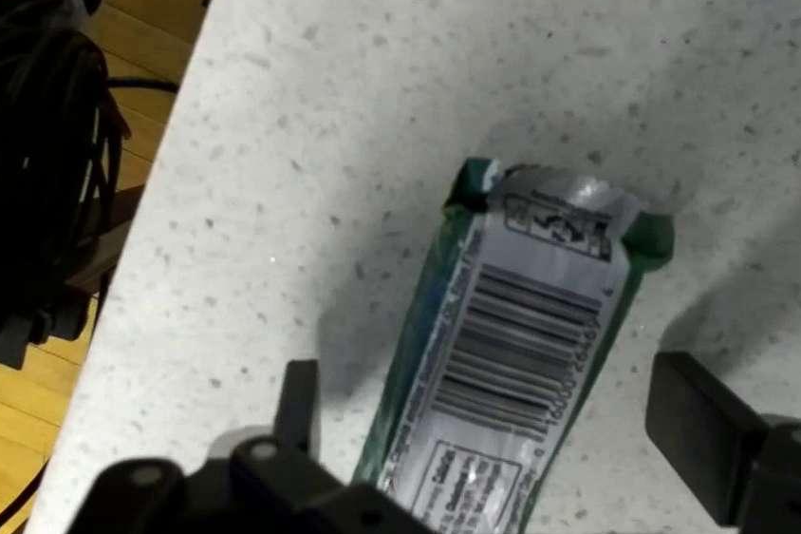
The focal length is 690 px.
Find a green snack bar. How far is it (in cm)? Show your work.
Location: (551, 240)
Edge pixels: (413, 298), (587, 393)
Size in pixels = sqrt((587 - 413)**2 + (393 - 298)**2) = 198 px
True size ~ 4.0 cm
Distance = focal length * true size / size in pixels = 690 * 4.0 / 198 = 13.9 cm
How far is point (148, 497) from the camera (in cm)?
10.3
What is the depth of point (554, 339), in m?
0.138
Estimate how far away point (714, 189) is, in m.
0.153
